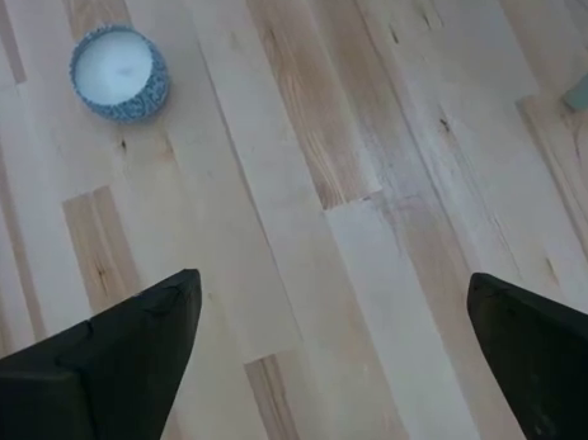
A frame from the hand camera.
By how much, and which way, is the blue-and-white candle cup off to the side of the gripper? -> left 5.2in
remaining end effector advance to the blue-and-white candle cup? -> 7.9in
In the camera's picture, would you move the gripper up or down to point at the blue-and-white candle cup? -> up
